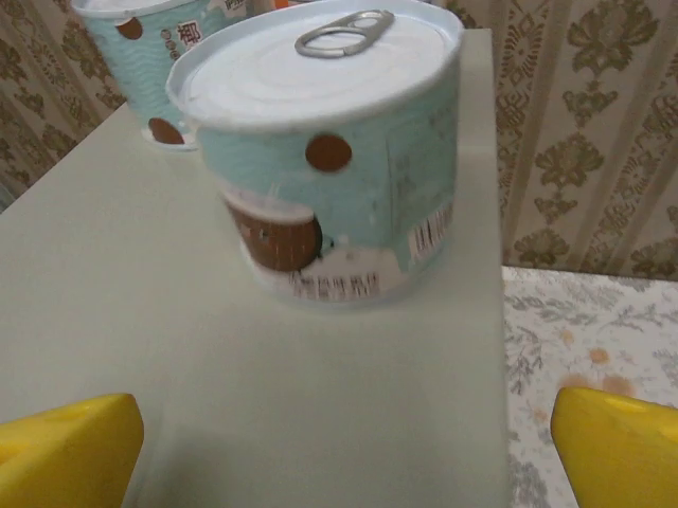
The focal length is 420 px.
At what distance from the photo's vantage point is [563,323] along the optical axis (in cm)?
49.8

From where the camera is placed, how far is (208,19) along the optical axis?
163 millimetres

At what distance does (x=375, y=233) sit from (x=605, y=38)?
1.271 feet

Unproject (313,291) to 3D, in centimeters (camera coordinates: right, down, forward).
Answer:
(-0.9, 1.1, 12.2)

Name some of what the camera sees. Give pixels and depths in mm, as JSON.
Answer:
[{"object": "teal-labelled can", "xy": [329, 160], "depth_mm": 88}, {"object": "grey metal desk", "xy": [138, 318], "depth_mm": 132}]

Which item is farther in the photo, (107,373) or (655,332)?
(655,332)

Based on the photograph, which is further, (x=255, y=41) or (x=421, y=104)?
(x=255, y=41)

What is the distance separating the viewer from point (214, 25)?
0.166 metres

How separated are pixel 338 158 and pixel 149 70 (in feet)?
0.416

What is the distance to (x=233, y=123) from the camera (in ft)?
0.278

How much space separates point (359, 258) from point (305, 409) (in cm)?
4.1

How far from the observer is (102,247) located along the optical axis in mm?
158

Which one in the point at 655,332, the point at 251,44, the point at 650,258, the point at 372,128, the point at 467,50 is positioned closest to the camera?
the point at 372,128

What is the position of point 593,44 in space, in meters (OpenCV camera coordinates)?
(0.226, -0.188, 0.368)

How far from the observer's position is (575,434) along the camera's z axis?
85 millimetres

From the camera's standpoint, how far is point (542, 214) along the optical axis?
513 millimetres

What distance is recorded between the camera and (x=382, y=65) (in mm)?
92

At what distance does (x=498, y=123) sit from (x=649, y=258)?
0.281 meters
